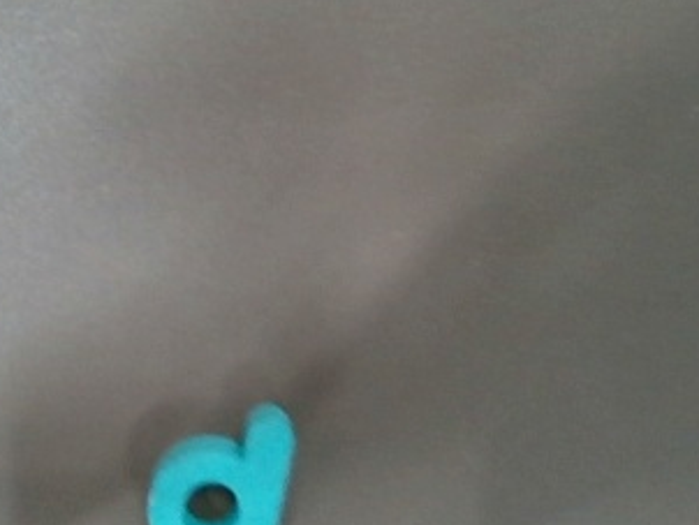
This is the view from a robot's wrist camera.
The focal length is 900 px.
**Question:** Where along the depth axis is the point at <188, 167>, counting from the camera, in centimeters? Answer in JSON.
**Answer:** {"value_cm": 15.9}

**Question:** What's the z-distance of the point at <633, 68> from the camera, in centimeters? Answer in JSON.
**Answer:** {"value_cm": 16.5}

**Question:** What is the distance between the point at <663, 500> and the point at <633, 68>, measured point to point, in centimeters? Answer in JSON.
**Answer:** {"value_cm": 8.3}

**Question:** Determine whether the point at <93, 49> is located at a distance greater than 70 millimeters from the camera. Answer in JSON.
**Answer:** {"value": true}

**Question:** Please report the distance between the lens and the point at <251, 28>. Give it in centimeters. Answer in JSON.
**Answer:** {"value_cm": 15.6}

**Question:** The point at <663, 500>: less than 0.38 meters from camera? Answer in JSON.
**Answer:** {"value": true}

